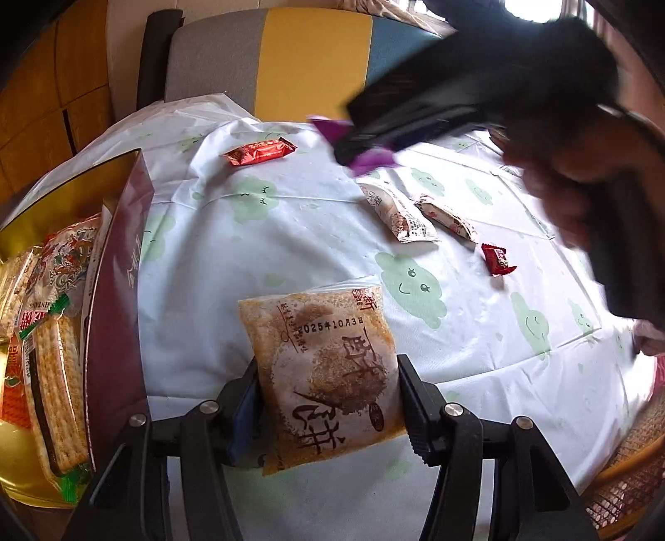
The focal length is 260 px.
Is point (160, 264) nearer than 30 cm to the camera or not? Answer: Yes.
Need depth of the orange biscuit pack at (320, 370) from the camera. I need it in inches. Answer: 3.7 in.
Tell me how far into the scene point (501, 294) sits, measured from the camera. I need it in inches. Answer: 7.3 in.
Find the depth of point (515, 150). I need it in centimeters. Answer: 7.8 cm.
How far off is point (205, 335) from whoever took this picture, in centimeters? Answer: 12.6 cm.
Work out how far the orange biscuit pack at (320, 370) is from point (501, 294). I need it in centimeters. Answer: 17.9 cm.
